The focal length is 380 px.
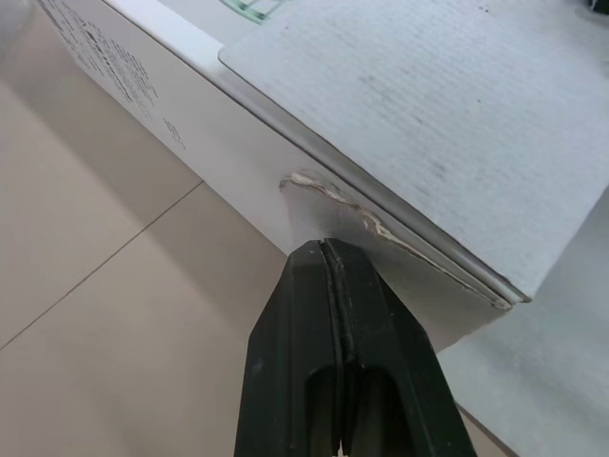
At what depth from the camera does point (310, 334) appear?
6.2 centimetres

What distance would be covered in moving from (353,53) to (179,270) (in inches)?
4.61

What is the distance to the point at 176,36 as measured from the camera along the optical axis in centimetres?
9.9

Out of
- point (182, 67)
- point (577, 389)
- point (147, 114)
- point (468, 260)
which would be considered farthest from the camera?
point (147, 114)

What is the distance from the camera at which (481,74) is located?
86mm

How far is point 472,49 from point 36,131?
0.23 meters

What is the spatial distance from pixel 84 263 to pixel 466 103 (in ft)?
0.55

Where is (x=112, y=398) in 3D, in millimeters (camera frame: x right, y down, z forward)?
(-73, 64, 141)

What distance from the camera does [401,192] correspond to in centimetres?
7.1

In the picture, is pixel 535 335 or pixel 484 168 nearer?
pixel 484 168

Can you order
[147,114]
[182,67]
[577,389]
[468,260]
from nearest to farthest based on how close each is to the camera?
[468,260] → [182,67] → [577,389] → [147,114]

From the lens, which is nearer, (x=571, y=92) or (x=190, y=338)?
(x=571, y=92)

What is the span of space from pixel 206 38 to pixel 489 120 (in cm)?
7.2

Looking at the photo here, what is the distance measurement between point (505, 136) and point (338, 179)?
36mm

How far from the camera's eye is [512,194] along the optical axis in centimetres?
7.1

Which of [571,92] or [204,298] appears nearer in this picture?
[571,92]

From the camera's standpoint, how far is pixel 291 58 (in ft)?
0.28

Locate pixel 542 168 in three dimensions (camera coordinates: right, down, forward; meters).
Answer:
(0.047, -0.012, 0.074)

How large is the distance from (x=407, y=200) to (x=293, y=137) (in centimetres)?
2.8

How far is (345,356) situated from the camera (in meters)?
0.06

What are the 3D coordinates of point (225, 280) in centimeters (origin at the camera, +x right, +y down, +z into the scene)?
(-3.4, 2.2, 16.0)

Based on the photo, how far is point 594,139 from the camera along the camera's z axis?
7.7 cm

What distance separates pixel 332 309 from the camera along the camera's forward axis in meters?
0.07
